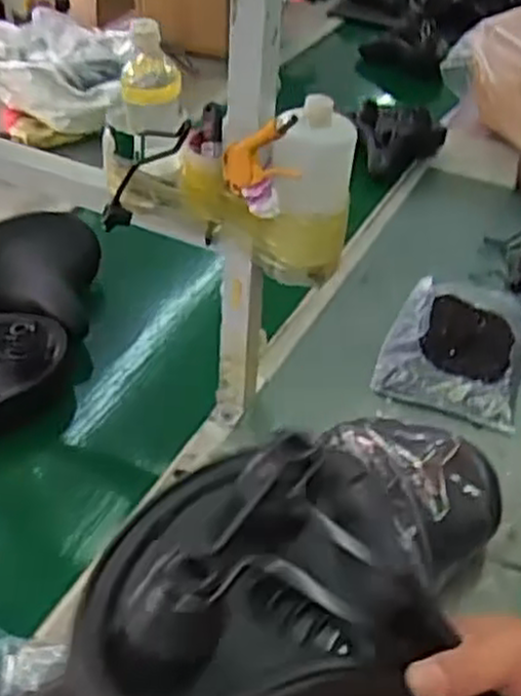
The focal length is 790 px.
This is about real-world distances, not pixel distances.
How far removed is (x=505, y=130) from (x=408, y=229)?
0.414m

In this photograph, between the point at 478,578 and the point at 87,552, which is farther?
the point at 87,552

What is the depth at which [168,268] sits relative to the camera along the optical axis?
1.587 meters

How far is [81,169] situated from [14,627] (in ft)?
2.357

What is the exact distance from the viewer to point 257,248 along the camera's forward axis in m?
0.909

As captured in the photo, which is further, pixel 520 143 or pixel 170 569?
pixel 520 143

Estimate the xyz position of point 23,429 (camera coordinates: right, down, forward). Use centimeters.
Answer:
(-33.9, 11.5, 117.8)

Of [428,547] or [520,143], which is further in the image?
[520,143]

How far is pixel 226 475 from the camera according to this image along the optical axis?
554 millimetres

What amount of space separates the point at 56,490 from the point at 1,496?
79 millimetres

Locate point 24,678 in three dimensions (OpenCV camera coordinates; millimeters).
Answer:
(-209, 292, 749)

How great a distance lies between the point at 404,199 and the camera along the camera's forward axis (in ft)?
4.993

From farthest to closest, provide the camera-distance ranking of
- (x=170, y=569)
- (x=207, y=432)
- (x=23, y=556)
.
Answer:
(x=23, y=556), (x=207, y=432), (x=170, y=569)

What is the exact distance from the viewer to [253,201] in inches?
33.83

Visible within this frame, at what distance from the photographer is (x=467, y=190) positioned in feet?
5.197

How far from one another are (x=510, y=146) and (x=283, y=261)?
1.005 metres

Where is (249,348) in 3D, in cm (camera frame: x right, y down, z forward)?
(-1.4, 0.0, 107.1)

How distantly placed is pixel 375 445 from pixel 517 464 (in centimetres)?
26.2

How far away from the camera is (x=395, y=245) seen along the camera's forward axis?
1.454m

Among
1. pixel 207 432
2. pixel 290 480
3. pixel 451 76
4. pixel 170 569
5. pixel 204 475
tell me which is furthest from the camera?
pixel 451 76

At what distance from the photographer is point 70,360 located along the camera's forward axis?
1.185 m

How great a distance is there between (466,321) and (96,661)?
3.086 ft

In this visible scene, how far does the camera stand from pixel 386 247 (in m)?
1.444
